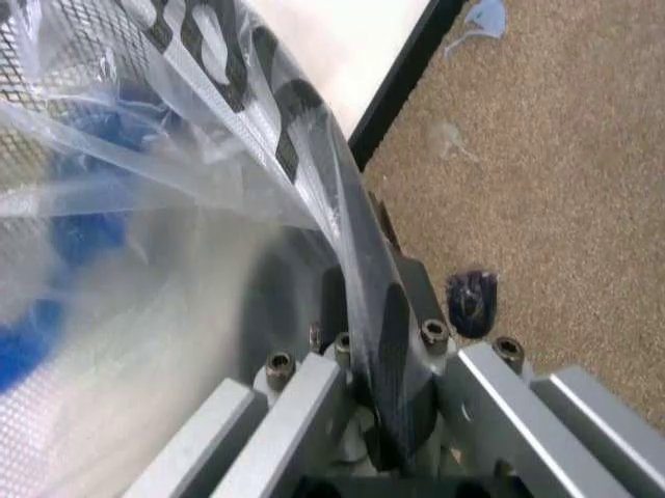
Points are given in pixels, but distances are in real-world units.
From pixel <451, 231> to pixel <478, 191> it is 4.7 centimetres.
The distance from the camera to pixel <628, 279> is 31.0 centimetres.
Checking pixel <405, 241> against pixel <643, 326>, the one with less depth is pixel <643, 326>.
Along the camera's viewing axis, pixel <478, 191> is 40.2 centimetres out.
